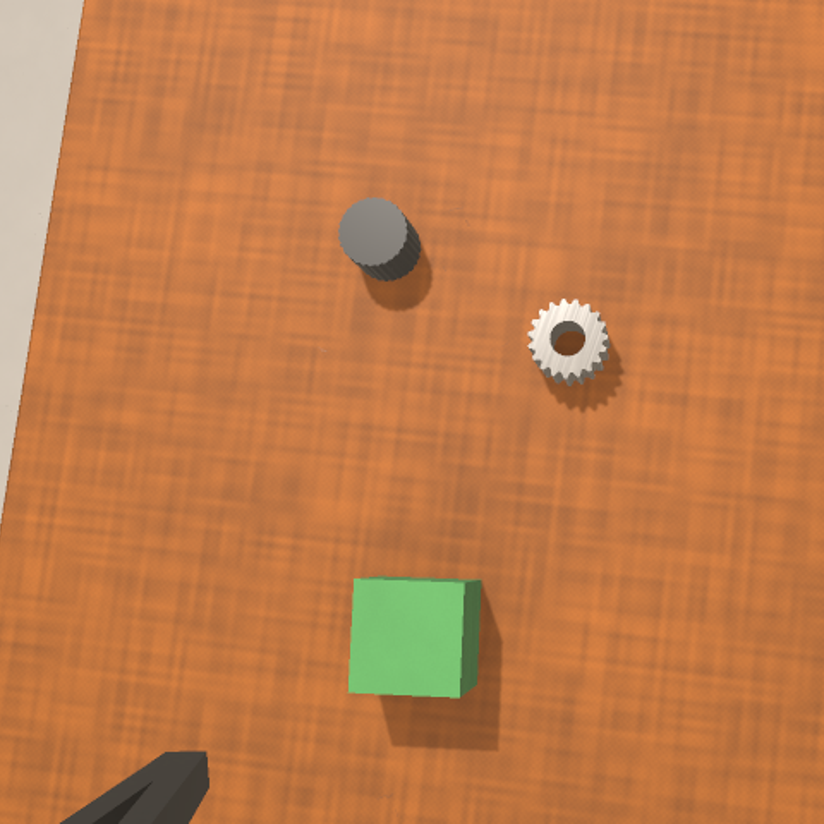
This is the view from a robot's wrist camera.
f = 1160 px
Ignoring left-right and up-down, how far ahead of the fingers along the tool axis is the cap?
30.6 centimetres
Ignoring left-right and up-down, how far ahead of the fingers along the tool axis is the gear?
30.2 centimetres
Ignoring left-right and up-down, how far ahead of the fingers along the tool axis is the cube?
25.1 centimetres
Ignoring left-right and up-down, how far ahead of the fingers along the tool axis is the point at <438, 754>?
27.4 centimetres
